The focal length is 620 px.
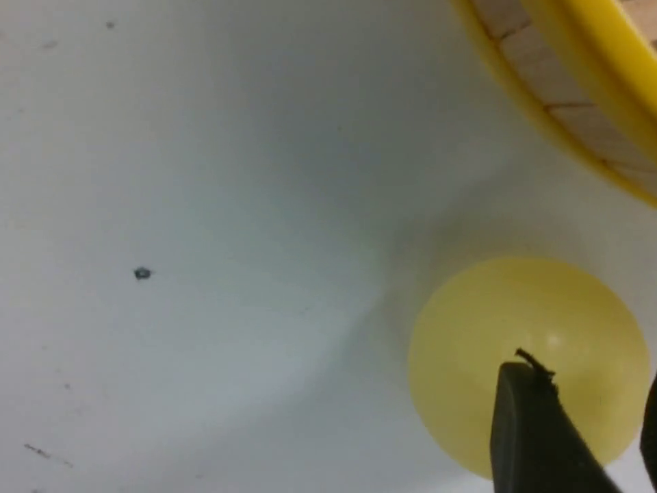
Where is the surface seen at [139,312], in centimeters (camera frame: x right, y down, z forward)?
(-5.0, 1.8, 16.7)

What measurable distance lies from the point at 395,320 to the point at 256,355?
39 millimetres

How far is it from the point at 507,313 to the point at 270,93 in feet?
0.266

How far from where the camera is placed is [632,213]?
15.6 cm

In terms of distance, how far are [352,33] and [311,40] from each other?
0.010m

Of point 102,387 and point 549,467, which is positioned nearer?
point 549,467

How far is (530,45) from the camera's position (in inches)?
4.58

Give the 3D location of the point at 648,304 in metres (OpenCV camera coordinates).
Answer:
(0.084, 0.015, 0.159)

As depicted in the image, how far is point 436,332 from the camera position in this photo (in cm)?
16.0

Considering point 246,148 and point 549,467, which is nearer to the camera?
point 549,467

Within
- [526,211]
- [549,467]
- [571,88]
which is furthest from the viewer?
[526,211]

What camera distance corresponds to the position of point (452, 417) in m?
0.157

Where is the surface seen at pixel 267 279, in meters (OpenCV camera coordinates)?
(-0.016, 0.009, 0.164)

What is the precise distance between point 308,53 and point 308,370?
0.271 ft

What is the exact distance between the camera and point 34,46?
157mm

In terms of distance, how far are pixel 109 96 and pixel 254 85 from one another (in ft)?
0.120

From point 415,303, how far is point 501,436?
0.059 m

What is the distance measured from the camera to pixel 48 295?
0.551 ft

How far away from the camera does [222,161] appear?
159mm

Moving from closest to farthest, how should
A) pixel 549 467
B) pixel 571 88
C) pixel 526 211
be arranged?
pixel 549 467, pixel 571 88, pixel 526 211

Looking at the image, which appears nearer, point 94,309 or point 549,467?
point 549,467

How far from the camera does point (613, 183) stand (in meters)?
0.150

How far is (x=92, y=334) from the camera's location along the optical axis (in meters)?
0.169
